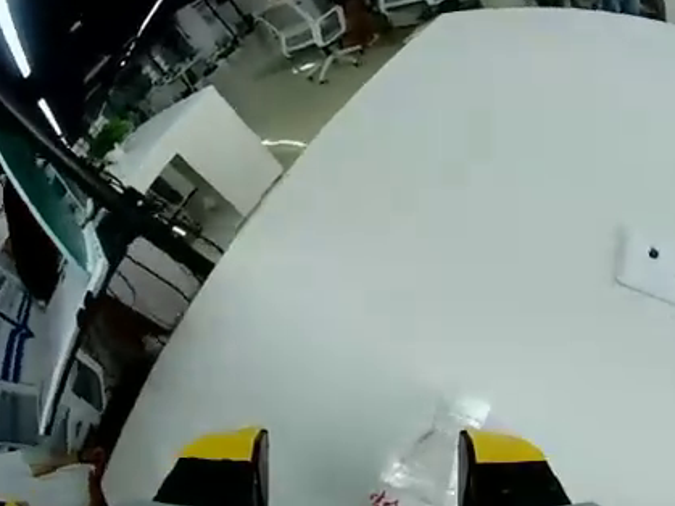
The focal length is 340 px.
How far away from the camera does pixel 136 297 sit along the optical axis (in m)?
1.567

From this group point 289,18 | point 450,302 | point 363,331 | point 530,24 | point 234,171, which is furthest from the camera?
point 289,18

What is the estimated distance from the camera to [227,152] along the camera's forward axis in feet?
5.648

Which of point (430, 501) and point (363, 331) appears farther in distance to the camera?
point (363, 331)

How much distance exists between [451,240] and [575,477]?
0.216 m

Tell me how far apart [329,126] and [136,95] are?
521.4 cm

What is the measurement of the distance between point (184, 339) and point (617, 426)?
0.469 meters

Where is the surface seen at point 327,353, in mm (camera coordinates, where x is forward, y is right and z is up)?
(287, -9, -87)

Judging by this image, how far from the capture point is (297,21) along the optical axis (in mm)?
2321

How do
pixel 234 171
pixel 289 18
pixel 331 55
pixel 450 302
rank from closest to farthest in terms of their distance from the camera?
pixel 450 302
pixel 234 171
pixel 289 18
pixel 331 55

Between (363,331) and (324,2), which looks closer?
(363,331)

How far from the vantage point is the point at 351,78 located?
2.471 m

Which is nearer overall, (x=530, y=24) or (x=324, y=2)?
(x=530, y=24)

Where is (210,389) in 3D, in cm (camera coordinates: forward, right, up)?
(33.5, -14.2, -14.7)

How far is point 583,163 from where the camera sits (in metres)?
0.253

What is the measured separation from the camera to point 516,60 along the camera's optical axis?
0.398m

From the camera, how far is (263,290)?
378 mm

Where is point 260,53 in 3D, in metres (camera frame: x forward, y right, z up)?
(4.372, -1.176, 2.982)

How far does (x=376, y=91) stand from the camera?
0.525 m

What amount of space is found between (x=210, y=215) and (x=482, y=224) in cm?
224.1

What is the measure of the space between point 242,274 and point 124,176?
1.553 metres

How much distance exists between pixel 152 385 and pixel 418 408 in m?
0.371

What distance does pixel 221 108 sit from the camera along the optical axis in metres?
1.629
